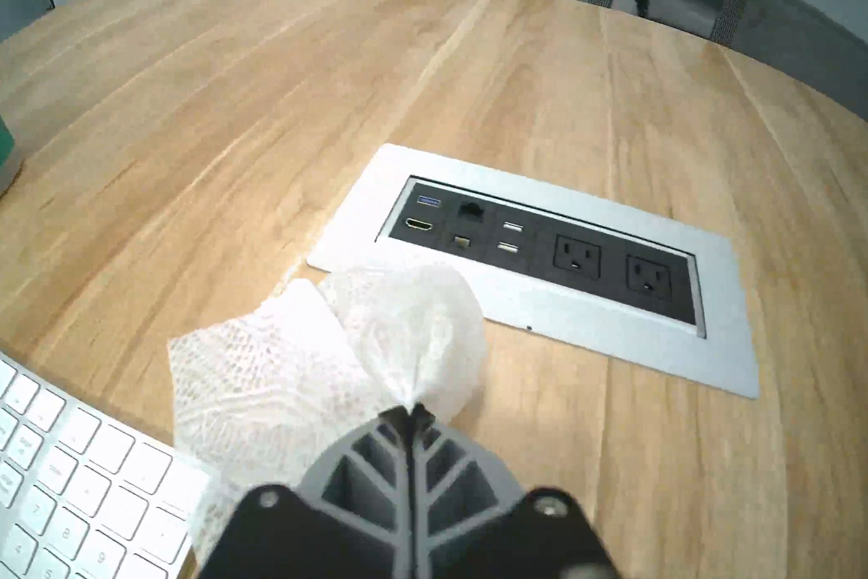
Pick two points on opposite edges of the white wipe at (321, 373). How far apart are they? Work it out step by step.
Physical size ≈ 12.8 cm
Opposite edges: (183, 454), (469, 288)
Apparent size = √((469 - 183)² + (454 - 288)²) = 331 px
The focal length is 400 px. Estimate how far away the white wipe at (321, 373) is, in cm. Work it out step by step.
Depth = focal length · physical size / apparent size = 400 · 12.8 / 331 = 15.5 cm
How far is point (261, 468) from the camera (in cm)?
14.2
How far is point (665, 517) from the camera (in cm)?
14.8
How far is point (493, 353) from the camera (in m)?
0.188
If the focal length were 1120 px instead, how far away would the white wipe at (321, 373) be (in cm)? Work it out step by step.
Depth = focal length · physical size / apparent size = 1120 · 12.8 / 331 = 43.3 cm
